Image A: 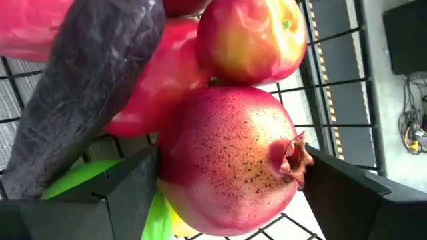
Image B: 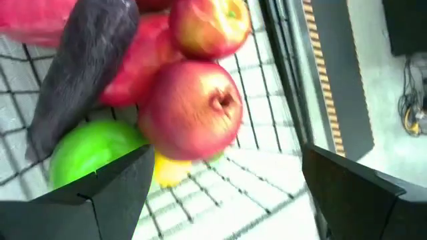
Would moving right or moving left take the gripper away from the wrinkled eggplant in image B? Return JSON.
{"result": "right"}
